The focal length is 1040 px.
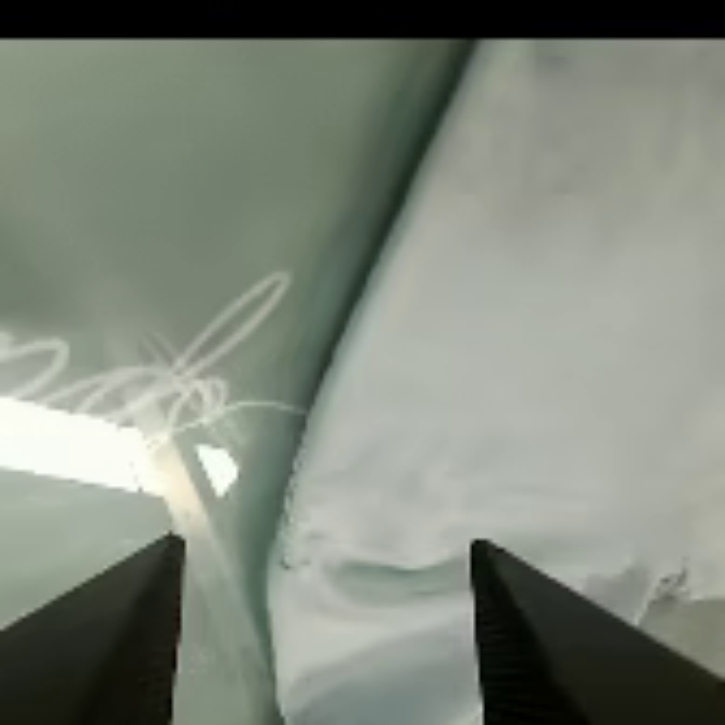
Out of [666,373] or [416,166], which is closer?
[416,166]

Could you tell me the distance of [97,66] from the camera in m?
0.156

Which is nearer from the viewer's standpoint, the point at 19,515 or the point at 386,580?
the point at 19,515

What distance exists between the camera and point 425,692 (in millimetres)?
359

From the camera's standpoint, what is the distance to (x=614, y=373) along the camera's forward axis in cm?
29.5

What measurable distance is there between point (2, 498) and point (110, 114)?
80 mm

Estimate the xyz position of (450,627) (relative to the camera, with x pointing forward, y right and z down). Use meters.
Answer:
(0.338, 0.029, 0.088)

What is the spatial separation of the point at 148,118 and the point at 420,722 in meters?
0.275

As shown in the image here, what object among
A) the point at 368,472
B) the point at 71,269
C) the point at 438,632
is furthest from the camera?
the point at 438,632

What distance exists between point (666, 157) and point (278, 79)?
0.371ft

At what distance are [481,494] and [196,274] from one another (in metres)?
0.132

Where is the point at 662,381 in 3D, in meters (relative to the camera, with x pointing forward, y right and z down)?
(0.315, 0.091, 0.006)

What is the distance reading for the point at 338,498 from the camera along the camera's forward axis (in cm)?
25.5

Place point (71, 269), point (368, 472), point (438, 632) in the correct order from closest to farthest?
point (71, 269), point (368, 472), point (438, 632)

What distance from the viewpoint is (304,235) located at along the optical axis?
0.654 ft

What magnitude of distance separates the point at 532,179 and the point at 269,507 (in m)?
0.097

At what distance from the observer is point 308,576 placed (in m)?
0.271

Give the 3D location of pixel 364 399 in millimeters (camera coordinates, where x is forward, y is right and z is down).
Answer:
(237, 0, 8)

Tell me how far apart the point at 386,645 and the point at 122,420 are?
150 millimetres

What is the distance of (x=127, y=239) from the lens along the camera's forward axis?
177 mm

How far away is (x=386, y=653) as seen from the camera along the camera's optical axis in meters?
0.324

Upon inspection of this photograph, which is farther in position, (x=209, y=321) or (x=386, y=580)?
(x=386, y=580)

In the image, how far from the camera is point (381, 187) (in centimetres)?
20.3
